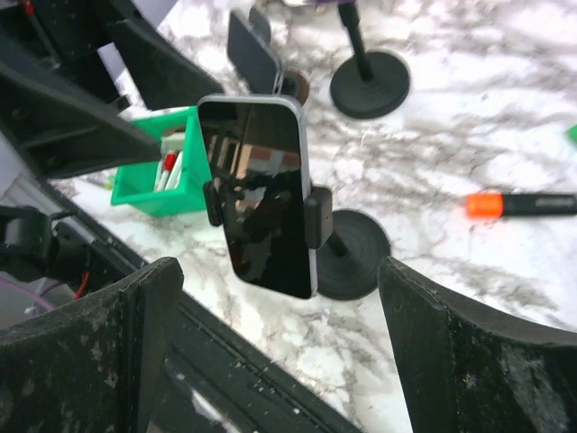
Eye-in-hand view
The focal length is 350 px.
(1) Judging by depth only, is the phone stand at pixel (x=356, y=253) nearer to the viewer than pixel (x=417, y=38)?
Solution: Yes.
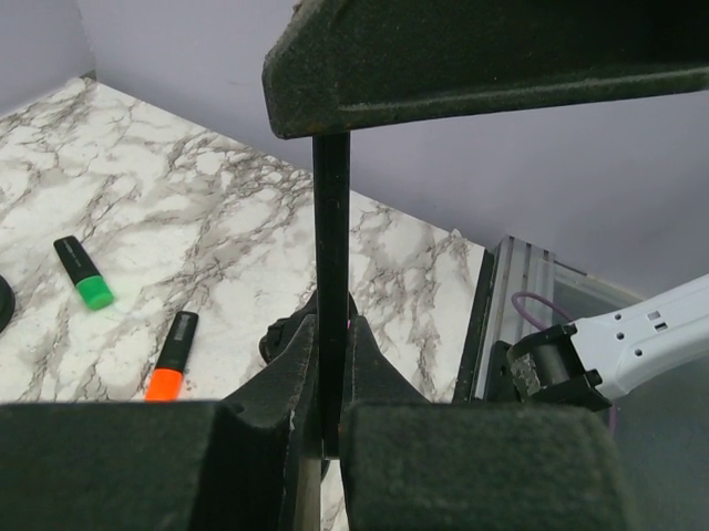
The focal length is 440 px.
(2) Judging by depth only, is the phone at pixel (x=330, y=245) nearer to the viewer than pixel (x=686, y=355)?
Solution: Yes.
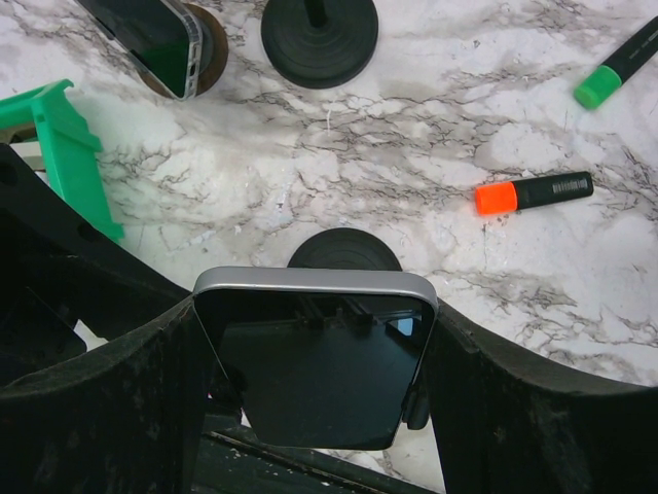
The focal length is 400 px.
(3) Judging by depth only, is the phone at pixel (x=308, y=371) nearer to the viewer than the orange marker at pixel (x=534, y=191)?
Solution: Yes.
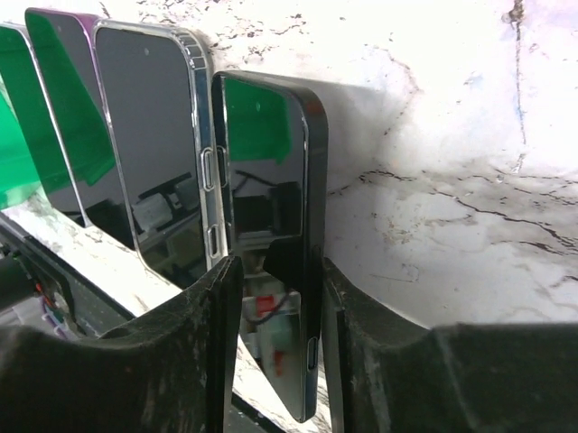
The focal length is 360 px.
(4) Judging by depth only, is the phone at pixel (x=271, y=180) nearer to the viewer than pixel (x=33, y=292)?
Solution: Yes.
